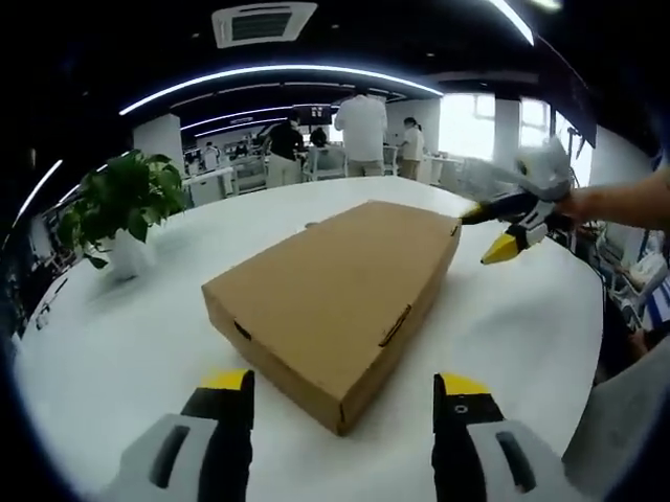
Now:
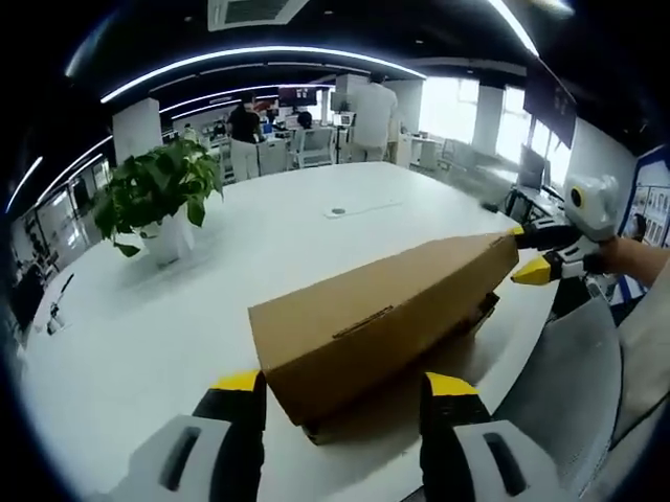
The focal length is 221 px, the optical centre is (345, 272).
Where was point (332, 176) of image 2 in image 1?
[327, 189]
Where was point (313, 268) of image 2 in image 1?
hidden
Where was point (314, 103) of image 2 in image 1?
[329, 121]
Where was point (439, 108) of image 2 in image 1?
[457, 126]
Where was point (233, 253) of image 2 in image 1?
[179, 273]
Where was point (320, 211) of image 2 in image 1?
[292, 227]
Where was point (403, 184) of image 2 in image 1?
[408, 196]
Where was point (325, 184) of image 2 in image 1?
[314, 198]
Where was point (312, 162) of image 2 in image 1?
hidden
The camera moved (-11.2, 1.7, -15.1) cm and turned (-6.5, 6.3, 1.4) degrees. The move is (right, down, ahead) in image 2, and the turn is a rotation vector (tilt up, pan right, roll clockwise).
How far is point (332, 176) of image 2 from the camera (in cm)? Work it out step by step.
Match in image 1: (327, 189)
Lens distortion: too large to triangulate
Depth ≈ 93.7 cm
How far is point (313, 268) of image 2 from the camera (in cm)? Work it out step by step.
Match in image 1: hidden, so can't triangulate
Depth ≈ 43.2 cm
